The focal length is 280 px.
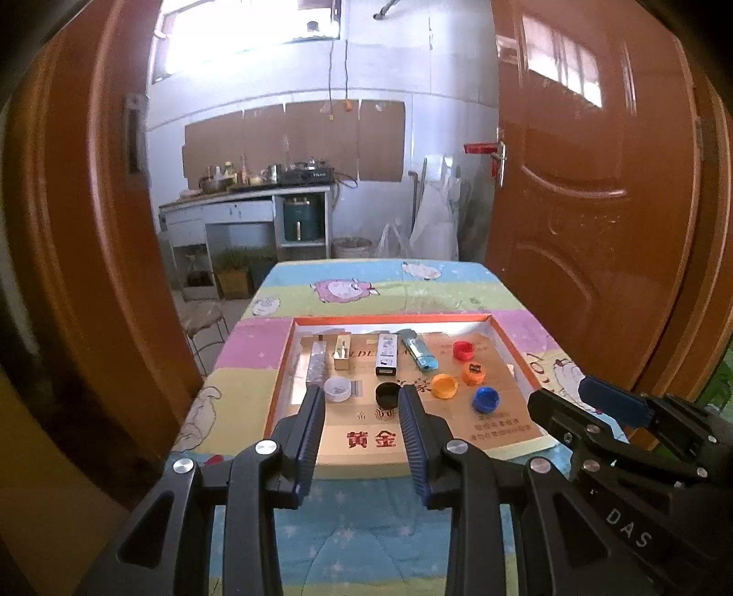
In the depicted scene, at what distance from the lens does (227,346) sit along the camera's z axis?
1.250ft

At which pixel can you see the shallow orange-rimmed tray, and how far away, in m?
[393, 318], 0.404 m

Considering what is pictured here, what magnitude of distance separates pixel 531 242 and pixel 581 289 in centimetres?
27.4

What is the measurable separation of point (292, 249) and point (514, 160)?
1.44 metres

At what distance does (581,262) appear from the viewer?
0.57 meters

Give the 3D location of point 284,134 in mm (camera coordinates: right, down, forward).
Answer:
(-604, -1402, 1723)

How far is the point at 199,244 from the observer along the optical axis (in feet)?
5.42

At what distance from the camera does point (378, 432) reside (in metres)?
0.27

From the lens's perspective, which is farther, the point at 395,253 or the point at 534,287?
the point at 395,253

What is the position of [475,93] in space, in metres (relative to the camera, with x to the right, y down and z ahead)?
(0.884, -1.799, 1.557)

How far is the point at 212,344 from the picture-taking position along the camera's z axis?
1.43 meters

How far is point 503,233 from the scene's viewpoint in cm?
96.0

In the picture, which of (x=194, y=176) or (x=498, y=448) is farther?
(x=194, y=176)

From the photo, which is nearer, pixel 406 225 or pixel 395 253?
pixel 395 253

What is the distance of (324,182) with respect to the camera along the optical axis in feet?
4.93

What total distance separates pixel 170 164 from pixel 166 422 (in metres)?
2.54

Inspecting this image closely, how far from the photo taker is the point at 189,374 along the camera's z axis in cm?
29.2

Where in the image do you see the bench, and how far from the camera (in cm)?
(257,361), 35.8 cm

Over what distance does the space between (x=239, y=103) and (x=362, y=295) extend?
215.1cm
